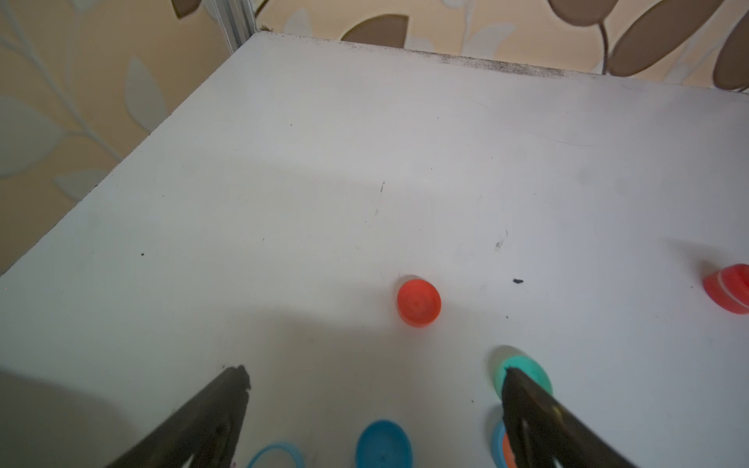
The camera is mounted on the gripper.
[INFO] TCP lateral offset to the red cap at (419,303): Right 3 cm.
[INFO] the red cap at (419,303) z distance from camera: 16 cm.
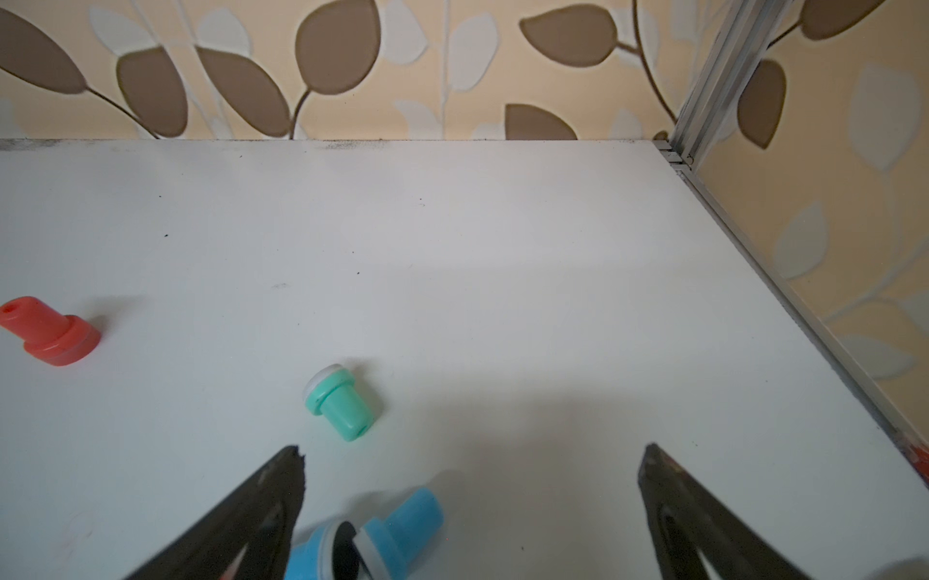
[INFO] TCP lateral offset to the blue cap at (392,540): Left 3 cm.
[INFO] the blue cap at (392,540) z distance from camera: 13 cm.
